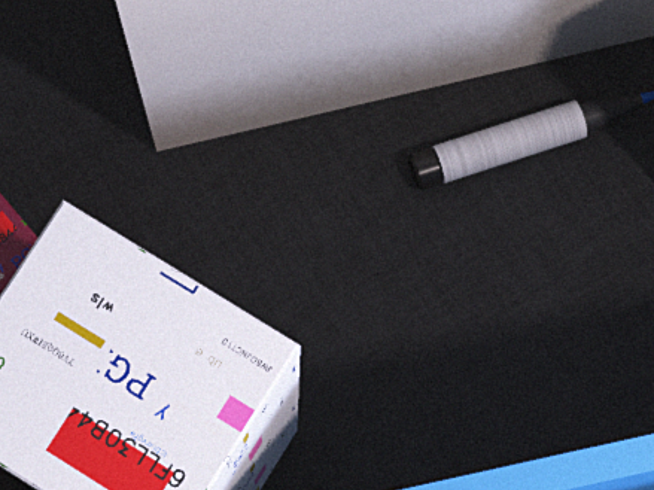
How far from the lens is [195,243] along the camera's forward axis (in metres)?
0.68

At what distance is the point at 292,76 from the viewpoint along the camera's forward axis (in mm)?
641

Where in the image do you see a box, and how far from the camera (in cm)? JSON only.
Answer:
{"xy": [125, 393], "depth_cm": 47.3}

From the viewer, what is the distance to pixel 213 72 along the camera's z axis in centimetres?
61.5

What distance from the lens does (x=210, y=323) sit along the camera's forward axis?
47.7 cm

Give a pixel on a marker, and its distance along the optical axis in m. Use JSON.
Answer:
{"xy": [517, 139], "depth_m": 0.680}

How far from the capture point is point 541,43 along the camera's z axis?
26.67 inches

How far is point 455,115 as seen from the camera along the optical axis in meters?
0.70

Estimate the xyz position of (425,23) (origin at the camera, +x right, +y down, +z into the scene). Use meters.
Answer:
(0.032, -0.073, 0.619)

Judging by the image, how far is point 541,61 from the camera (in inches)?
27.58

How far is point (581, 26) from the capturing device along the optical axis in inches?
26.29
